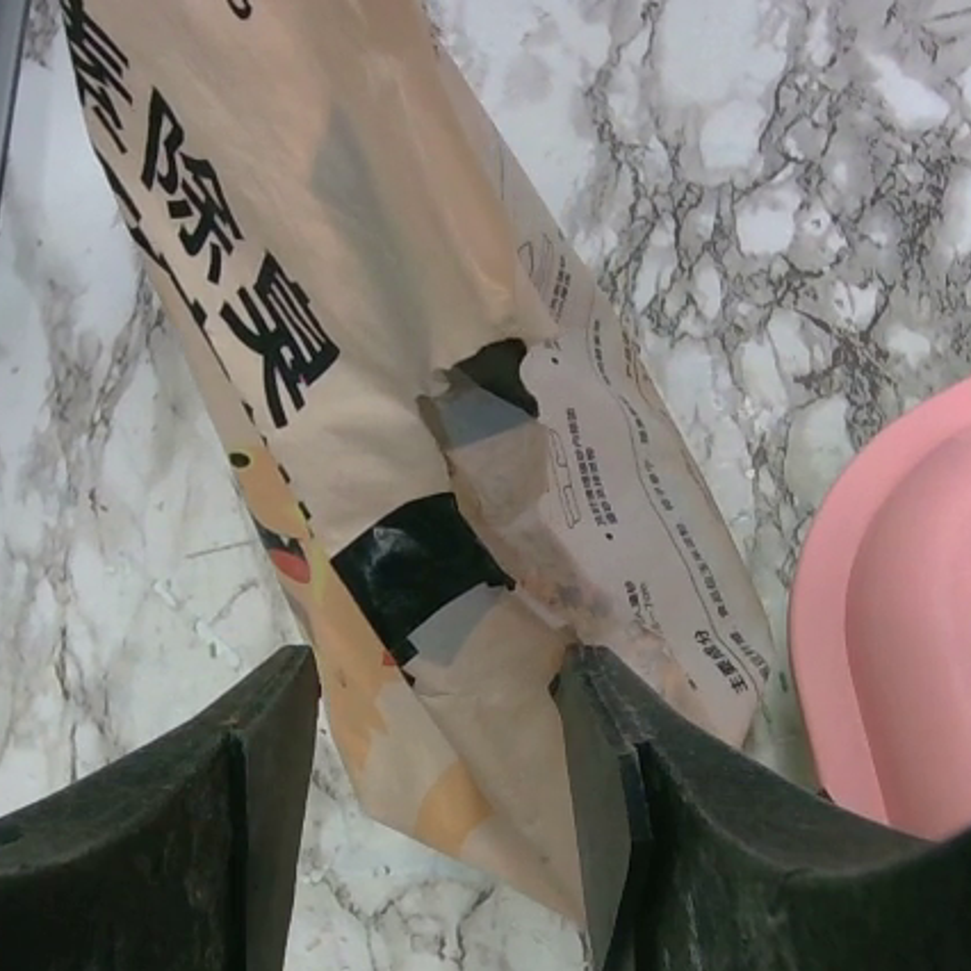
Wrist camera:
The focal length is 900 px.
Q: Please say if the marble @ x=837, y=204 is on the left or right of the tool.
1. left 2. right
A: 2
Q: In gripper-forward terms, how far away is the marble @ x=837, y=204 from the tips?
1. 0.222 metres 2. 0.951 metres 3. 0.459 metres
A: 1
